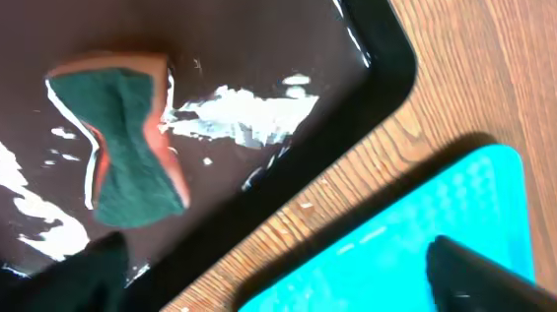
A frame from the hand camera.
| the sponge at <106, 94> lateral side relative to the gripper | left |
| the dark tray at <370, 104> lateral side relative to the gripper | right |
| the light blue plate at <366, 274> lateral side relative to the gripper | right |
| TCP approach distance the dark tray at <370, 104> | 5 in |
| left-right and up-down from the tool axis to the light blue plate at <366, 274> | 3 in to the right and 7 in down |
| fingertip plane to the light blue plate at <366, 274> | 6 in |
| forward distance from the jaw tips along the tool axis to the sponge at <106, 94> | 3 in |
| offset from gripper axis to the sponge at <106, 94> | 3 in to the left and 1 in up |
